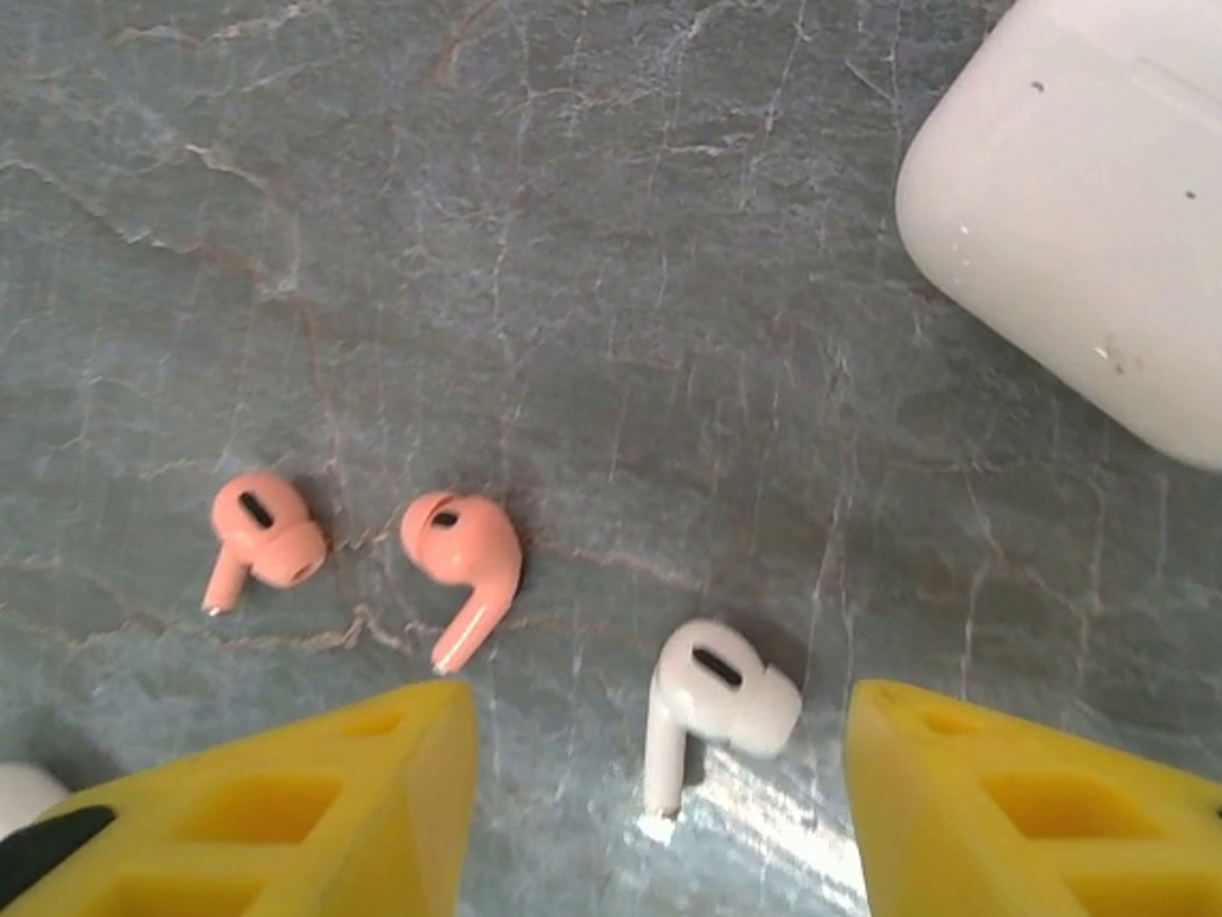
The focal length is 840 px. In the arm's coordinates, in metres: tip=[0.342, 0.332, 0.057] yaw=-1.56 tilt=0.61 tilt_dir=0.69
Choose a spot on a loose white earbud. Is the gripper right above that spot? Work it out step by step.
Loose white earbud: pixel (714, 706)
Where the gripper would land: (739, 651)
Error right in the image ≈ -0.003 m
Error up in the image ≈ -0.008 m
Image right, in the arm's axes = (cos(yaw), sin(yaw)) = (cos(-1.56), sin(-1.56)) = (0.011, -1.000)
Image up, in the arm's axes = (-sin(yaw), cos(yaw)) = (1.000, 0.011)
Move = error right · image right + error up · image up = -0.003 · (0.011, -1.000) + (-0.008) · (1.000, 0.011) = (-0.008, 0.003) m
New position = tip + move = (0.342, 0.332) + (-0.008, 0.003) = (0.334, 0.335) m
Distance to move = √((-0.008)² + 0.003²) = 0.009 m
Lined up (within 0.02 m)? 0.009 < 0.02, so yes
